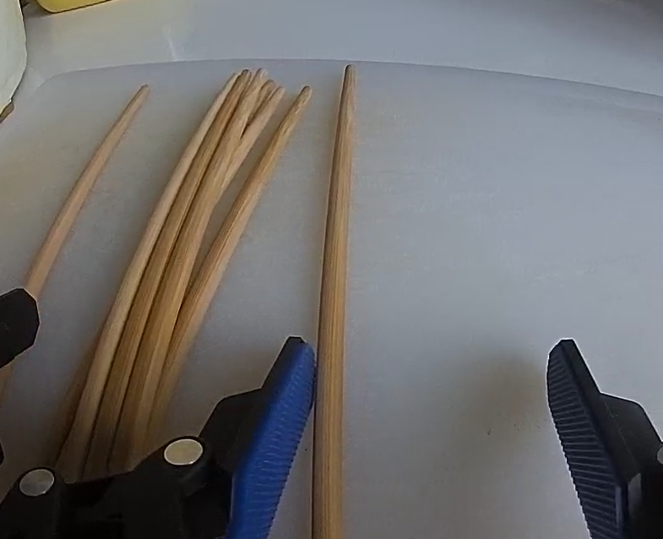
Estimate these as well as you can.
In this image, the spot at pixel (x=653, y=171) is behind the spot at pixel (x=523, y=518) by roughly 6 centimetres.
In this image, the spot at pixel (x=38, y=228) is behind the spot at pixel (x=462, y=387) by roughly 6 centimetres.
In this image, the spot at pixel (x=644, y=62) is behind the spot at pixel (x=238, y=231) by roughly 6 centimetres.
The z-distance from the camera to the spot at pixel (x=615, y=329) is 13 centimetres.
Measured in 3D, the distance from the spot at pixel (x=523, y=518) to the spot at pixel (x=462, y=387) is 4 centimetres.
